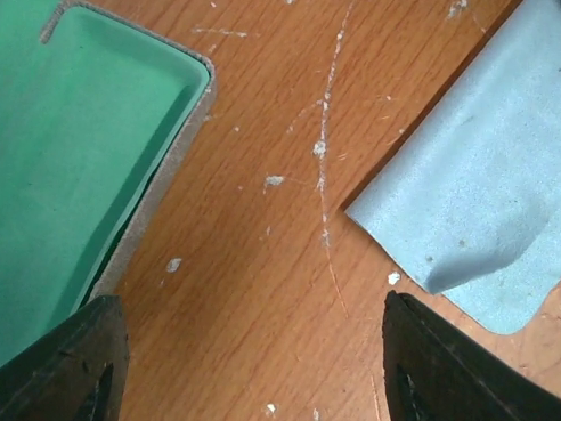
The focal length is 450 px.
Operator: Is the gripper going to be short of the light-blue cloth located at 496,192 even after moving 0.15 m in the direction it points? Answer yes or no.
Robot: No.
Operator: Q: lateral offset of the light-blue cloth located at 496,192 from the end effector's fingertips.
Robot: Right 0.091 m.
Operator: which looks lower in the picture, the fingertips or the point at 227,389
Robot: The point at 227,389.
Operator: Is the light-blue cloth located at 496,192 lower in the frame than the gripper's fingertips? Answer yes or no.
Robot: No.
